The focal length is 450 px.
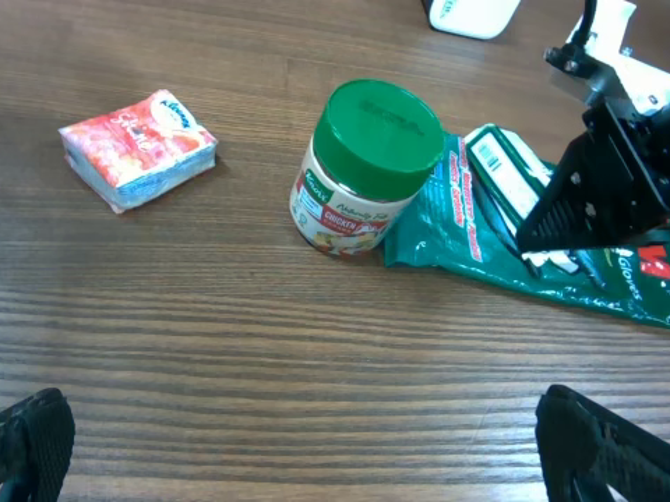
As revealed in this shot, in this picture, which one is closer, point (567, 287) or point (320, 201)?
point (320, 201)

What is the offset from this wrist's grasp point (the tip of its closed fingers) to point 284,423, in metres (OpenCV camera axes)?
(-0.019, 0.052, 0.130)

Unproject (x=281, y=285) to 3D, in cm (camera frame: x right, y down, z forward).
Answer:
(-3.2, 2.0, 26.3)

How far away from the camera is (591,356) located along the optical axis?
30.7 centimetres

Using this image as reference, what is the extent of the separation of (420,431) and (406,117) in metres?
0.167

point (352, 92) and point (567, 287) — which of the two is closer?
point (352, 92)

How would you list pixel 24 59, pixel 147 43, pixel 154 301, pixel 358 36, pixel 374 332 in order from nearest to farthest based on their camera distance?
1. pixel 154 301
2. pixel 374 332
3. pixel 24 59
4. pixel 147 43
5. pixel 358 36

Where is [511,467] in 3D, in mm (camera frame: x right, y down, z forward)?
(96, 118, 250)

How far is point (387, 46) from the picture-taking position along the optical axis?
42.4 cm

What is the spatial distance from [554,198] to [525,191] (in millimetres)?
54

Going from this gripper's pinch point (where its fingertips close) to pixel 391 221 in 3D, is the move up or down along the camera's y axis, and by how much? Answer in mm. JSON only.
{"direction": "up", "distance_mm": 51}

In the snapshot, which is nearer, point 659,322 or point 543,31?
point 659,322

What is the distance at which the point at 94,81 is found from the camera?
0.299 m

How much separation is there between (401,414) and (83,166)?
0.729 feet

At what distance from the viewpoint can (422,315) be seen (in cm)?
28.3

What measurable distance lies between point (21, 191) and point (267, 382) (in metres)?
0.174

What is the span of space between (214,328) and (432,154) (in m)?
0.145

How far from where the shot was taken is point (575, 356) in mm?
303

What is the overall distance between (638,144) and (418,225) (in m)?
0.123

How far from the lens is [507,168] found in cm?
34.1

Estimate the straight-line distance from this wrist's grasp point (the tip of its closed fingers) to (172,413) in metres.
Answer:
0.142

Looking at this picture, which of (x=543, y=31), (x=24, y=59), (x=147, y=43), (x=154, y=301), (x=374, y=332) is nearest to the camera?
(x=154, y=301)

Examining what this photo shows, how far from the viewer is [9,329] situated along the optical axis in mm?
206

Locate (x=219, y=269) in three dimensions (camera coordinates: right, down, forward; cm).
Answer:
(-6.6, 1.1, 25.6)

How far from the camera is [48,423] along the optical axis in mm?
81

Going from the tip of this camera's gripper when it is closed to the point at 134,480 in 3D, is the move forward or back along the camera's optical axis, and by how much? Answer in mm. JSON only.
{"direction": "forward", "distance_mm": 97}

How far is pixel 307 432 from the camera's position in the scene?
22.6 centimetres
